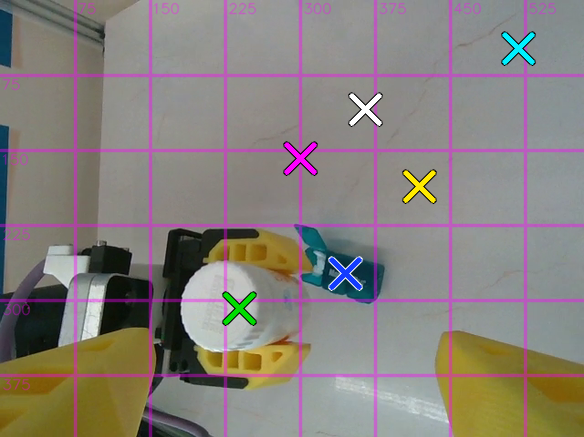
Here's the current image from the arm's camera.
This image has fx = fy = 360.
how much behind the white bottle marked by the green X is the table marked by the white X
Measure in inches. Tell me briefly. The table marked by the white X is 8.8 in farther back.
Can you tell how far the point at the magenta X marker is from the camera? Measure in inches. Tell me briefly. 16.8 in, roughly.
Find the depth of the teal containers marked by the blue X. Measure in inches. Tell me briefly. Approximately 14.3 in.
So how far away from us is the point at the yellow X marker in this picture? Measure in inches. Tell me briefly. 13.7 in, roughly.
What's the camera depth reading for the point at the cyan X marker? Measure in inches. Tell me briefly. Somewhere near 11.9 in.
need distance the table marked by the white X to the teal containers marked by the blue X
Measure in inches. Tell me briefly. About 6.9 in apart.
